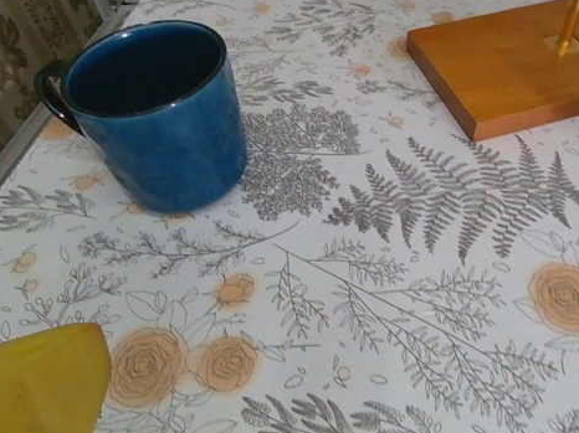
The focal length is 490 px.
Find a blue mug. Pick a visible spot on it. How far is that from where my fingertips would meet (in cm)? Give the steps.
Where the fingertips would meet: at (349, 341), depth ≈ 9.4 cm
Blue mug: at (155, 114), depth ≈ 23.4 cm
Ahead = object depth - fingertip depth = 23.4 - 9.4 = 14.0 cm
Right of the fingertips ≈ -9.1 cm
Down from the fingertips ≈ -5.8 cm
Total distance = √(ahead² + right² + down²) = √(14.0² + (-9.1)² + (-5.8)²) = 17.7 cm
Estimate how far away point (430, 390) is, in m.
0.22
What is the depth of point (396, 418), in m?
0.21
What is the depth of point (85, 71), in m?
0.27
